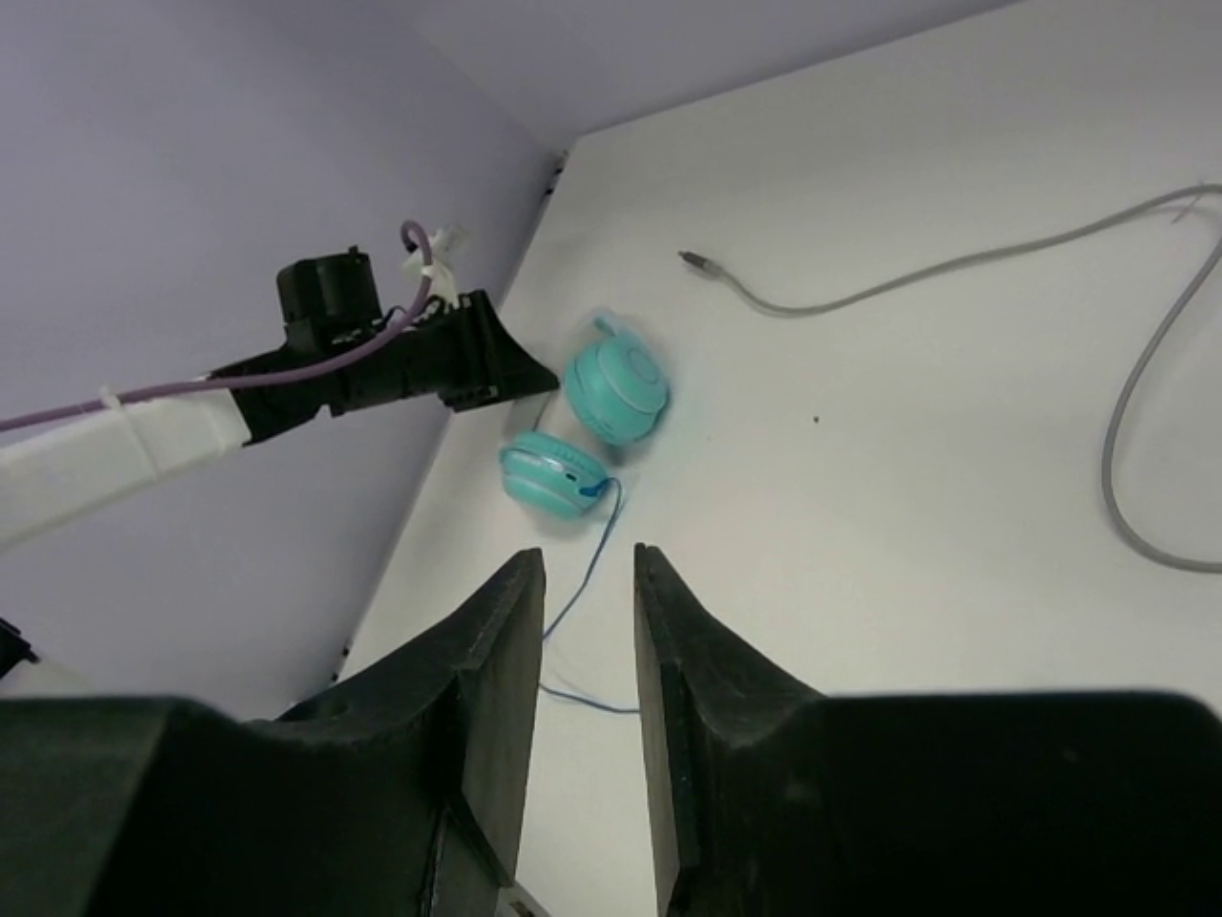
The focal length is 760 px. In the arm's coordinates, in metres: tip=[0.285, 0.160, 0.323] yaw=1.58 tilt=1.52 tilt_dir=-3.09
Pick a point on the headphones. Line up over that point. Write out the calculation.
Headphones: pixel (617, 390)
Spot straight below the gripper: (1058, 803)
Offset right in the picture: about -0.196 m
Offset up in the picture: about 0.315 m
Picture right, in the arm's axes = (cos(yaw), sin(yaw)) = (cos(1.58), sin(1.58)) = (-0.009, 1.000)
Picture up, in the arm's axes = (-sin(yaw), cos(yaw)) = (-1.000, -0.009)
Move = offset right * picture right + offset up * picture up = -0.196 * (-0.009, 1.000) + 0.315 * (-1.000, -0.009) = (-0.313, -0.199) m
Target = tip + move = (0.285, 0.160) + (-0.313, -0.199) = (-0.028, -0.039) m
Distance to move = sqrt((-0.313)^2 + (-0.199)^2) = 0.371 m
Lined up to begin with (within 0.02 m)? 0.371 >= 0.02, so no
